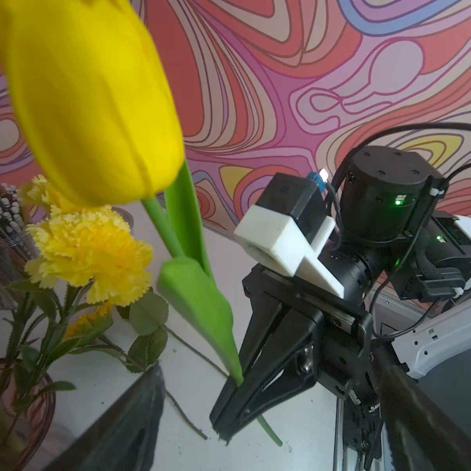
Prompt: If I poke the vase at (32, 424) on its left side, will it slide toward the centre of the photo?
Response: yes

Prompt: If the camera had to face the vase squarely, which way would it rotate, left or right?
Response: left

